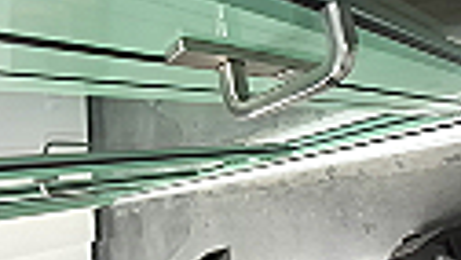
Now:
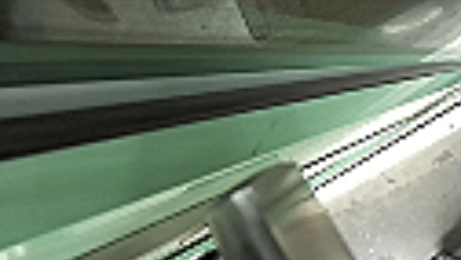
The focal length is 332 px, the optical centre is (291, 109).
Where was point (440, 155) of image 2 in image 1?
[450, 156]
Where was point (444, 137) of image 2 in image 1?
[460, 142]
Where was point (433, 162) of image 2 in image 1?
[441, 161]
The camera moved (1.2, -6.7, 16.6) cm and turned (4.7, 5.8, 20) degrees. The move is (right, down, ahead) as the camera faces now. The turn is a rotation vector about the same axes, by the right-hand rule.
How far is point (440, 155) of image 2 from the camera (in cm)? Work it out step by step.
Same point in image 1: (450, 156)
Lens distortion: small
Corrected for the turn = (450, 156) rotated by (-4.7, -5.8, -20) degrees = (423, 131)
Shift in y = 131 - 155 = -24 px
Pixels from centre = 131 - 109 = 22 px
Depth = (focal length * move down - pixels from centre * move ahead) / shift = (332 * (-6.7) - 22 * 16.6) / (-24) = (-2224.4 - 365.2) / (-24) = -2589.6 / (-24) = 107.9 cm
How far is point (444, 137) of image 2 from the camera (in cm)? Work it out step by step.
Same point in image 1: (460, 142)
Lens distortion: small
Corrected for the turn = (460, 142) rotated by (-4.7, -5.8, -20) degrees = (426, 115)
Shift in y = 115 - 137 = -22 px
Pixels from centre = 115 - 109 = 6 px
Depth = (focal length * move down - pixels from centre * move ahead) / shift = (332 * (-6.7) - 6 * 16.6) / (-22) = (-2224.4 - 99.6) / (-22) = -2324 / (-22) = 105.6 cm
